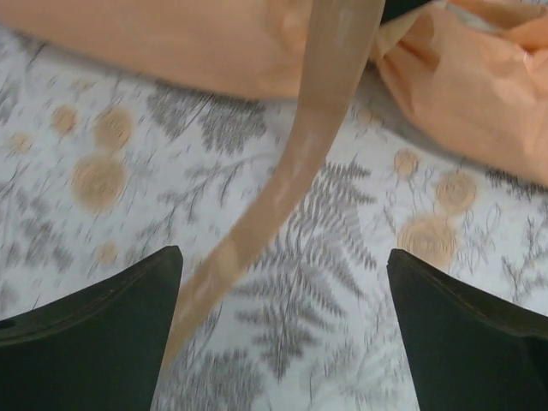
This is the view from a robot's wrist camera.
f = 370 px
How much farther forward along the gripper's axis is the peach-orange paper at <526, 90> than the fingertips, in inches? 3.9
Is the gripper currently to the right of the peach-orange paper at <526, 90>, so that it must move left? No.
